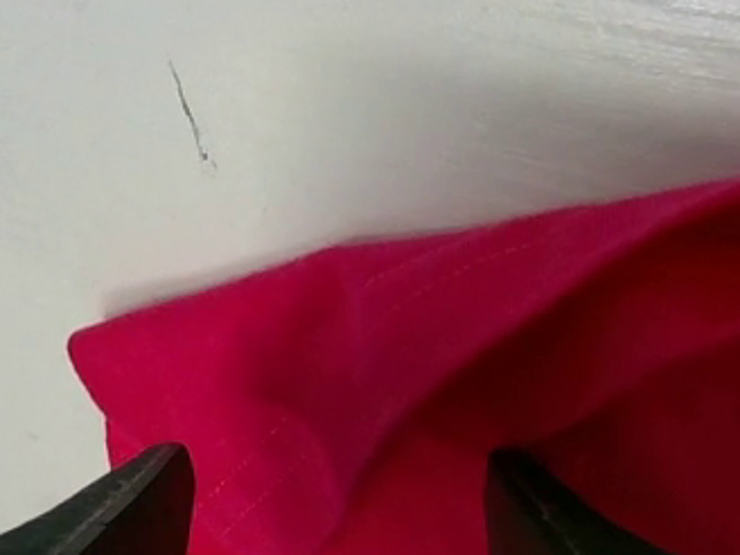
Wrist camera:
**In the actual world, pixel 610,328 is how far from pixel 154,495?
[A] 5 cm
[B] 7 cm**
[B]

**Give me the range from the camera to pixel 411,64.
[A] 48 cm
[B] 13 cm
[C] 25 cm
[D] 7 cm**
[B]

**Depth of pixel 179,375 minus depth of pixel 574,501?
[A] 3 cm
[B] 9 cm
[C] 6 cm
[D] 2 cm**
[C]

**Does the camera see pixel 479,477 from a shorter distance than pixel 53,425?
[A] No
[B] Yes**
[B]

